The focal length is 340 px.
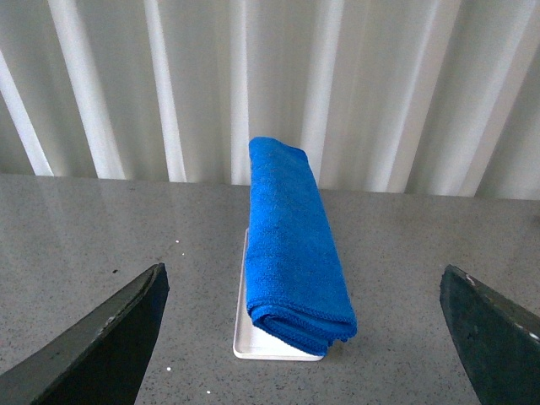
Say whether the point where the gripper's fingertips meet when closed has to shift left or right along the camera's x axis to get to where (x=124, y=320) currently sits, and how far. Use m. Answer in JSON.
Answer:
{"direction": "left", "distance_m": 0.041}

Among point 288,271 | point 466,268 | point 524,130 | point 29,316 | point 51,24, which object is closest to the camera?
point 288,271

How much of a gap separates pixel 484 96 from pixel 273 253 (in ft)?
1.79

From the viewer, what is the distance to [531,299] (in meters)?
0.49

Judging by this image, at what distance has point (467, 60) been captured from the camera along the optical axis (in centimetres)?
60.3

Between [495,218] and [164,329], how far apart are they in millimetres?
664

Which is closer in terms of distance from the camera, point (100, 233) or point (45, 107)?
point (100, 233)

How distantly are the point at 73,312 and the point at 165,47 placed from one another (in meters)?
0.45

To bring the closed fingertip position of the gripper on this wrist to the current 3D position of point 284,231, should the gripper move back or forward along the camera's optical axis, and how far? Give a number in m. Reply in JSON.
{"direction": "forward", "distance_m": 0.259}

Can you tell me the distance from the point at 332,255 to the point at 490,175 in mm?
581

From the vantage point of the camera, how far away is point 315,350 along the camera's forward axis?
0.31 metres

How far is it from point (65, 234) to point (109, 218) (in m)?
0.07

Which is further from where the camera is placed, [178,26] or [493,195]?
[493,195]

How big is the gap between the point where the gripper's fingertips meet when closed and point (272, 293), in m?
0.20

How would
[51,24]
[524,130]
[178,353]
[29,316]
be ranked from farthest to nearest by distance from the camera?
1. [524,130]
2. [51,24]
3. [29,316]
4. [178,353]

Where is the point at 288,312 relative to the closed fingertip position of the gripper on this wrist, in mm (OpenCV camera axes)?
(8, 68, 187)

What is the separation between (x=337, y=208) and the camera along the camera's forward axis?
2.264 ft

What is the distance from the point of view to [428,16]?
549 mm

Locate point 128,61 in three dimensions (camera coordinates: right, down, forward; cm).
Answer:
(-27.0, -28.1, 64.0)

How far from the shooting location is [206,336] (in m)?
0.41

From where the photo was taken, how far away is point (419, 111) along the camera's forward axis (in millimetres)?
638

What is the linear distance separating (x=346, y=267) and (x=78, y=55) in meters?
0.59

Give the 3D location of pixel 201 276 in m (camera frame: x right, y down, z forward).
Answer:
(-0.102, 0.102, 0.501)

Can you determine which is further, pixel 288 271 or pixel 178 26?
pixel 178 26

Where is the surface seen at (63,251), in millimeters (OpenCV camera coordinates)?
(-332, 69, 539)

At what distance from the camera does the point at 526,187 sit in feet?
2.45

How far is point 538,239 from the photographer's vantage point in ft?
2.05
